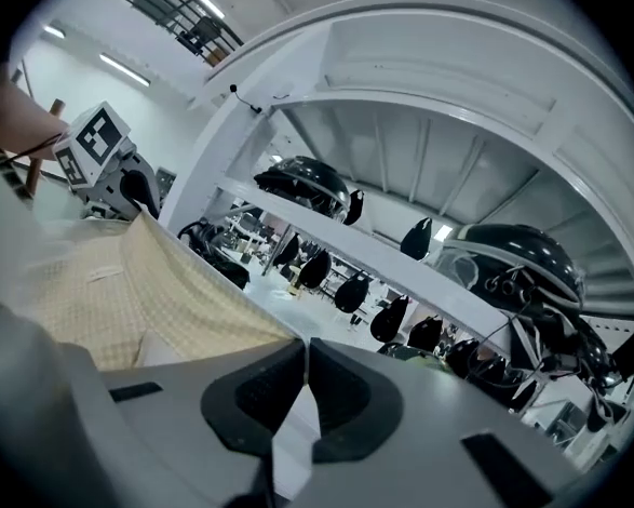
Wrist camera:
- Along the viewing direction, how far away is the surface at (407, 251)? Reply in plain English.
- The surface at (407, 251) has a depth from the camera of 78.1 centimeters.
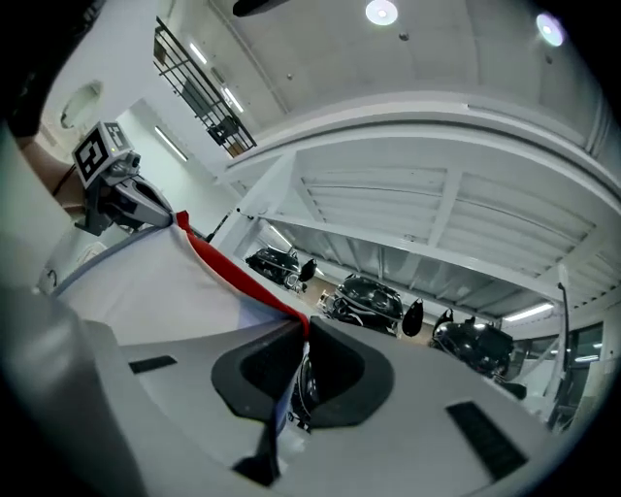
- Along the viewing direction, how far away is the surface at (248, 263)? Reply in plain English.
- The surface at (248, 263) has a depth from the camera of 96.7 centimeters.
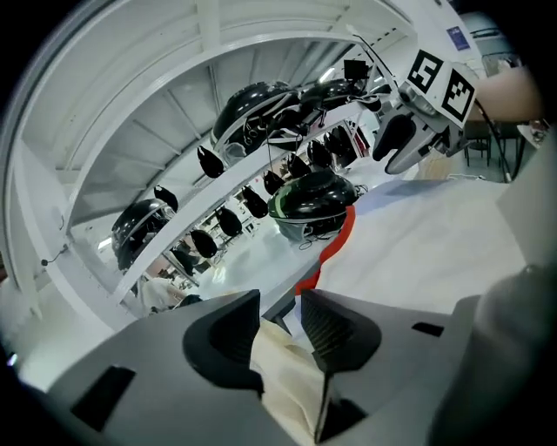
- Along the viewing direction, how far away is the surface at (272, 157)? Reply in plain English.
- The surface at (272, 157) has a depth from the camera of 36.5 centimeters.
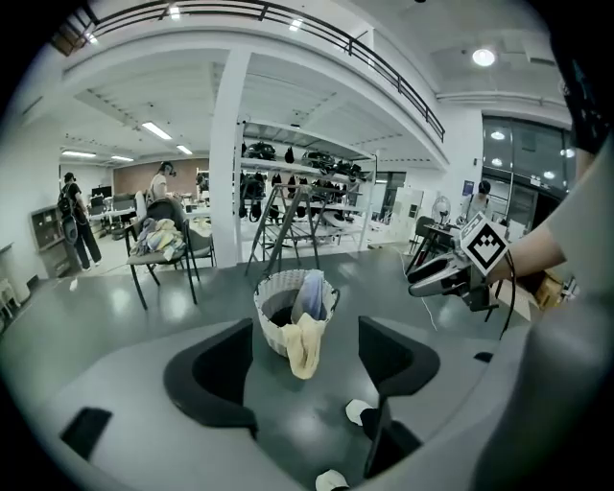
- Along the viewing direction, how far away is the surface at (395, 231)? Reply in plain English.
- The surface at (395, 231) has a depth from the camera of 453.1 centimeters.
